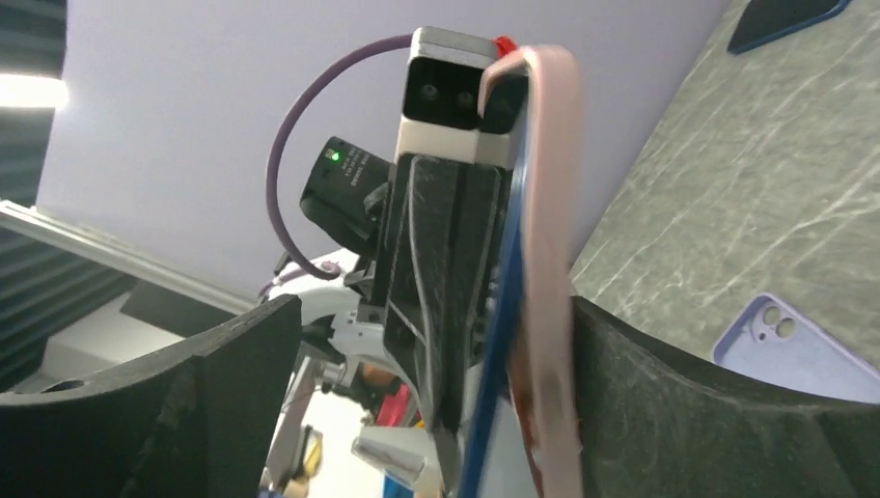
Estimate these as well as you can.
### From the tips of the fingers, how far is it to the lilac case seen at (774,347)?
around 12.7 in

